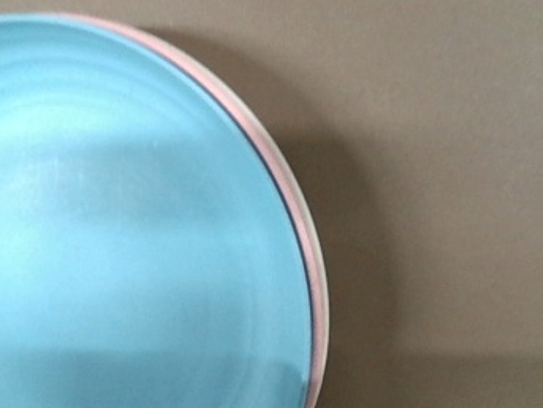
The image puts the surface at (460, 334) at a depth of 20.6 cm.
The image puts the surface at (107, 249) at a depth of 21.2 cm.
The image puts the surface at (156, 16) at a depth of 21.9 cm.
The image puts the surface at (88, 215) at a depth of 21.2 cm.
The image puts the surface at (472, 218) at a depth of 20.0 cm.
The image puts the surface at (125, 311) at a depth of 21.4 cm.
Relative to the camera, the surface at (51, 128) sits at a depth of 20.7 cm.
Going straight from the surface at (156, 16) to the surface at (107, 249) covers 8.5 cm.
